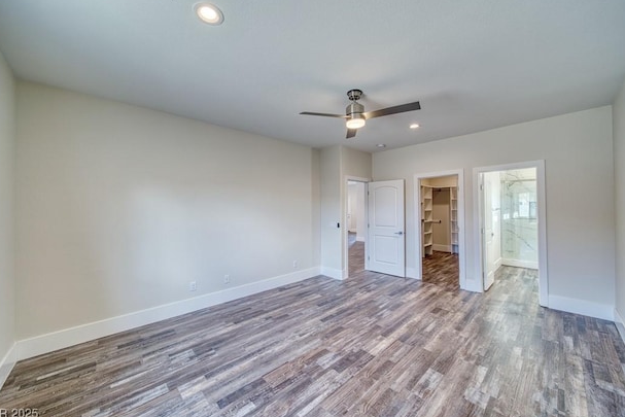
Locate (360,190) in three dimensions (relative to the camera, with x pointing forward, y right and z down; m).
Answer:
(10.68, 2.09, -0.76)

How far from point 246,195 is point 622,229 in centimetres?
485

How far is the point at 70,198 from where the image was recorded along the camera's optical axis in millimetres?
2720

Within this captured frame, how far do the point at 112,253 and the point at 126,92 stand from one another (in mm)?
1883

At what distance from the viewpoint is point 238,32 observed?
1.82m

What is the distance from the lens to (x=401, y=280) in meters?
5.07

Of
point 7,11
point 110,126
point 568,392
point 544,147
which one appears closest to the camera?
point 7,11

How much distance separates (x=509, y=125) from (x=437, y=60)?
8.82ft

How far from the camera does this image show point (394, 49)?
6.65 ft

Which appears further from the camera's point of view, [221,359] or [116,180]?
[116,180]

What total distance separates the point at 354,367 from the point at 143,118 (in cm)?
381

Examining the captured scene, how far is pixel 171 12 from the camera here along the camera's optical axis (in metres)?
1.65

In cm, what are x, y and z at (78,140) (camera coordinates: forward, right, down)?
(277, -264, -77)

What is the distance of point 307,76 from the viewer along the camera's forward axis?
243cm

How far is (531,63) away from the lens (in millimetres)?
2230

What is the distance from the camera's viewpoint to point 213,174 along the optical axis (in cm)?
385

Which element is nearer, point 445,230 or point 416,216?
point 416,216

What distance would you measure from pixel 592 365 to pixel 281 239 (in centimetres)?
411

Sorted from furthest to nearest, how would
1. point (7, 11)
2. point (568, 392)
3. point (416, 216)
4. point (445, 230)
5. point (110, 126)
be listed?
point (445, 230)
point (416, 216)
point (110, 126)
point (568, 392)
point (7, 11)

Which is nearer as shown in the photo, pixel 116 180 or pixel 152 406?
pixel 152 406

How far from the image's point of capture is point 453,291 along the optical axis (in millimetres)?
4388

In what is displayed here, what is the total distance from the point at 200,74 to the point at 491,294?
17.4 ft

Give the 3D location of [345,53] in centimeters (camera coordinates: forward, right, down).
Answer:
(206, 28, -130)
